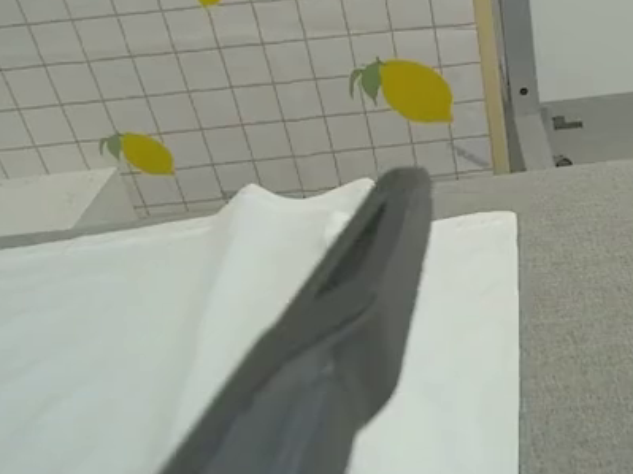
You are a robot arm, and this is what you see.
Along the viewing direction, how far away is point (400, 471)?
0.291 metres

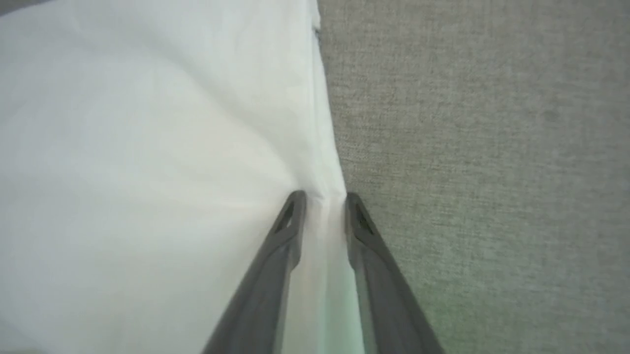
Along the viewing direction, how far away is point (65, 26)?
0.116 metres

